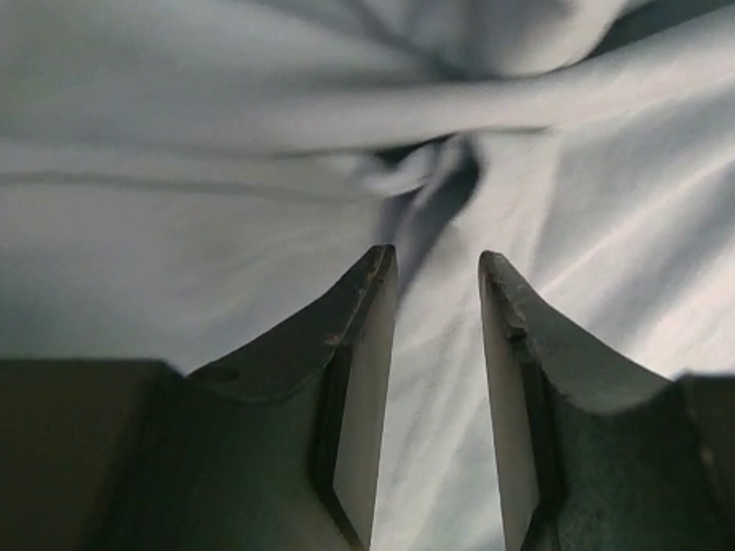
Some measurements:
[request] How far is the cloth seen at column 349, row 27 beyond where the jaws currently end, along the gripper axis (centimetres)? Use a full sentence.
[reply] Looking down the gripper's axis, the fingertips are behind the cloth by 4.1 centimetres.
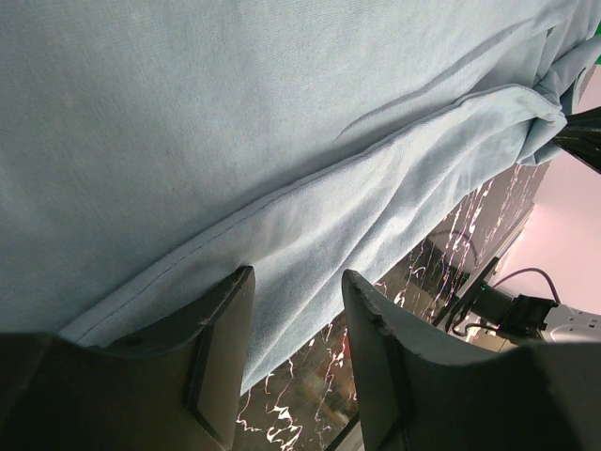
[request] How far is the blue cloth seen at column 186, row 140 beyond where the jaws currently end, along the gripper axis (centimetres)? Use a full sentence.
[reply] Looking down the gripper's axis, the fingertips are behind the blue cloth by 0.8 centimetres.
